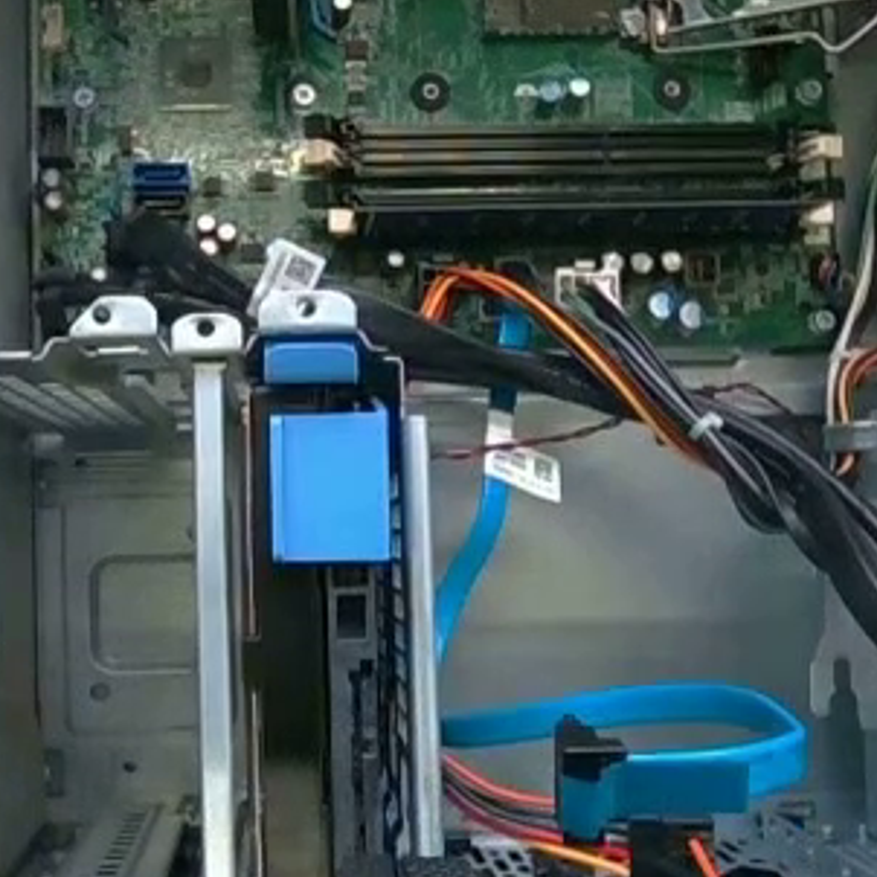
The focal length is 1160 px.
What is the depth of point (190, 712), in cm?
35.2
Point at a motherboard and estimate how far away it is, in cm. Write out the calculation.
Position in the image: (373, 4)
Edge pixels: (39, 53), (829, 53)
Apparent size = 829 - 39 = 790 px
Actual size ~ 24.3 cm
Depth = focal length * actual size / apparent size = 1160 * 24.3 / 790 = 35.7 cm
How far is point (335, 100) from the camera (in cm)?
35.0
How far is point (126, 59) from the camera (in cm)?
34.8
